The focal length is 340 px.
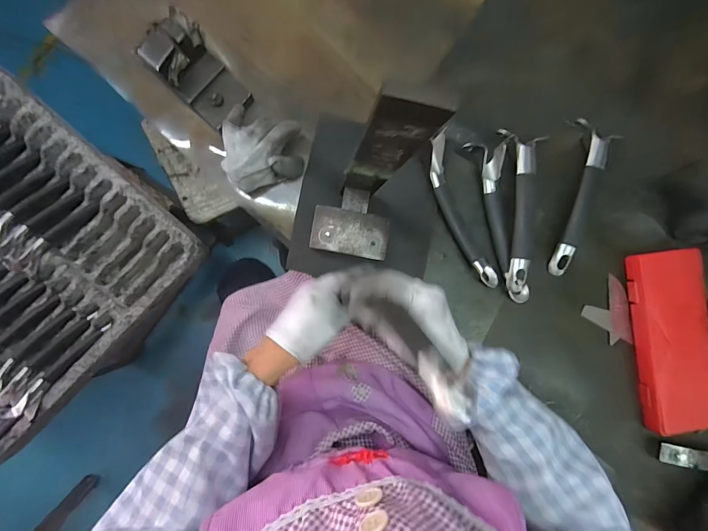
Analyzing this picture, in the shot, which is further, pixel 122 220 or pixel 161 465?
pixel 122 220

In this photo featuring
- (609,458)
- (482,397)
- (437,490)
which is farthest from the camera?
(609,458)

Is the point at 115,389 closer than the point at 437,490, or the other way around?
the point at 437,490

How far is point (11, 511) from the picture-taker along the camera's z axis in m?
1.193

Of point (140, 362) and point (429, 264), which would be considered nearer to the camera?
point (429, 264)

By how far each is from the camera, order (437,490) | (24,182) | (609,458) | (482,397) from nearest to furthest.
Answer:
(437,490), (482,397), (609,458), (24,182)

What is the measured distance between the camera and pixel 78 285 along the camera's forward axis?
0.620m

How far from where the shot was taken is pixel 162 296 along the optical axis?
641 millimetres

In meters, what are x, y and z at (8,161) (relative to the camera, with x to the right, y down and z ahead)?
(-0.637, -0.192, 0.630)

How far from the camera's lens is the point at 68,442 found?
131.4 centimetres

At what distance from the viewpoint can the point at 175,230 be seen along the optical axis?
639mm

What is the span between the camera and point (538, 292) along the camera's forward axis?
1.601 ft

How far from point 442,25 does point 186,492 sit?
24.47 inches

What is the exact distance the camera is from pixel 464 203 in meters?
0.471

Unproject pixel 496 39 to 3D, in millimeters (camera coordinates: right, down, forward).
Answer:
(223, -352, 532)

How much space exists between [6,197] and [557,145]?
0.922 metres

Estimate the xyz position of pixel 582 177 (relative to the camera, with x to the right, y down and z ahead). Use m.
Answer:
(0.315, -0.121, 0.469)

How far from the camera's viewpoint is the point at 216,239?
1.169 m

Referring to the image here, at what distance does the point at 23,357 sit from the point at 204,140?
0.537 metres

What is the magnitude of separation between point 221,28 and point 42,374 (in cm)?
65.1

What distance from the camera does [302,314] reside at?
1.150ft

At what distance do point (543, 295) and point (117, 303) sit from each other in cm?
72.9

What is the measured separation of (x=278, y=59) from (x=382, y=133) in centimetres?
32.8
